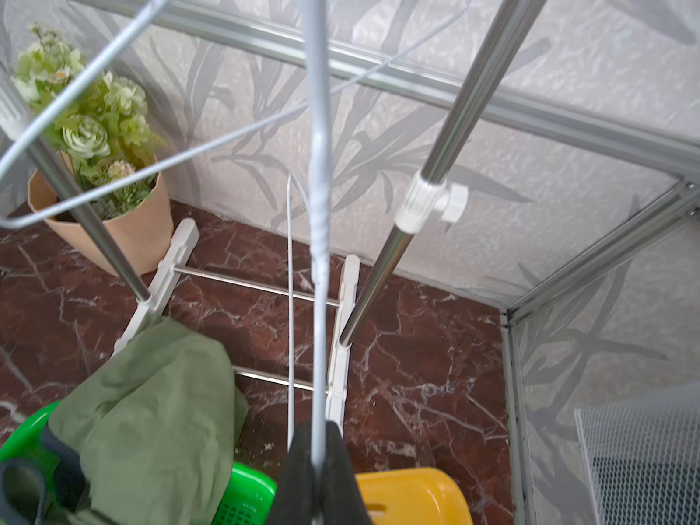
Looking at point (58, 243) and point (634, 432), what sits nearer the lens is point (634, 432).
Straight-line distance, point (556, 326) to point (267, 408): 58 cm.
In this image, the depth of point (267, 408) is roughly 49 cm.
Of point (343, 235) and point (395, 73), the more remote from the camera is point (343, 235).
